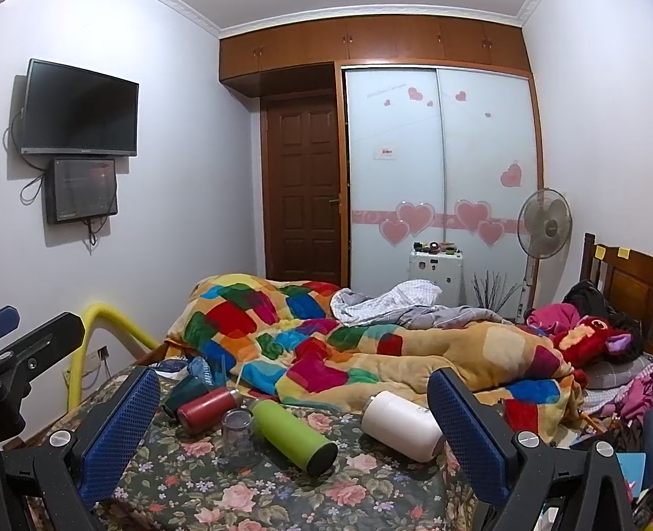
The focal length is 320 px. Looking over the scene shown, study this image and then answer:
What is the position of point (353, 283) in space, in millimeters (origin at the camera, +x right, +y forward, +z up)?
(210, 2491, -139)

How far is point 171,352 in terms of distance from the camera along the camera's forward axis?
1.039 meters

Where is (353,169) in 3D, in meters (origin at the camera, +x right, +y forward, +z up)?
(0.214, 2.317, 0.717)

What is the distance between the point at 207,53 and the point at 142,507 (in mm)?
2851

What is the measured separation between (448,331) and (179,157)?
6.411ft

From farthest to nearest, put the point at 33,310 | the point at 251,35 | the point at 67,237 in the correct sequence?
the point at 251,35 → the point at 67,237 → the point at 33,310

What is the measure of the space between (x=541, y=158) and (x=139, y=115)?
2.732 metres

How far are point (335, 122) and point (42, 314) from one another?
109.04 inches

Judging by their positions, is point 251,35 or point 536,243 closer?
point 536,243

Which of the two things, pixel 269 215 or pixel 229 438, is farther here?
pixel 269 215

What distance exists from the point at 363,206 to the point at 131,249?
1.622 meters

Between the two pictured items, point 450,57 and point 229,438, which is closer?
point 229,438

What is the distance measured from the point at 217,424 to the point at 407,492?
374 millimetres

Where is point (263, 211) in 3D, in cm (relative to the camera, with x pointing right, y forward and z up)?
(-63.5, 318.5, 55.7)

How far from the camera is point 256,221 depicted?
126.37 inches

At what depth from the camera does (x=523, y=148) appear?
1.953 metres

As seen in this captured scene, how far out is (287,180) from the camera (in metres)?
3.067

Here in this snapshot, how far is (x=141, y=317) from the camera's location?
1.632 m

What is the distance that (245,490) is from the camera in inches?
15.20

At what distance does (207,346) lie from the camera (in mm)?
925

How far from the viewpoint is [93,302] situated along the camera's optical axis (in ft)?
4.187

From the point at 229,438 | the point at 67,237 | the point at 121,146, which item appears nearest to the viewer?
the point at 229,438

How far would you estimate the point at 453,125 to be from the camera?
2.060 metres
